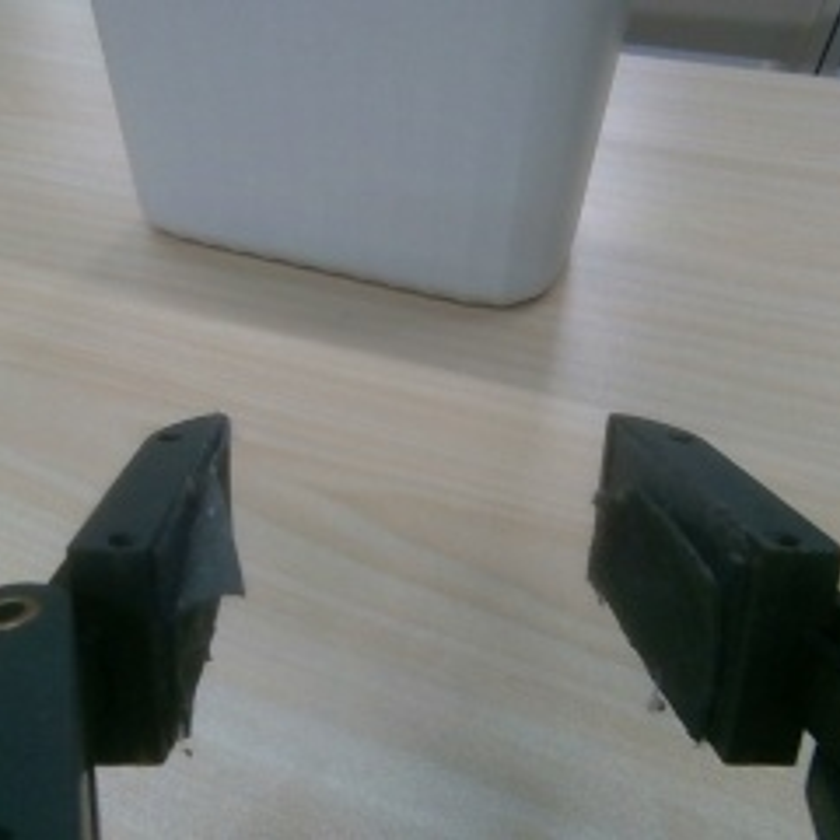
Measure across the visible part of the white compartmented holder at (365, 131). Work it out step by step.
True size ≈ 14.1 cm
Edges: (127, 152), (593, 152)
Size in the image = 593 - 127 = 466 px
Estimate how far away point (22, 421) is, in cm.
19.4
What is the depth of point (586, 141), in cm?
19.5
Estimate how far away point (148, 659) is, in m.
0.07
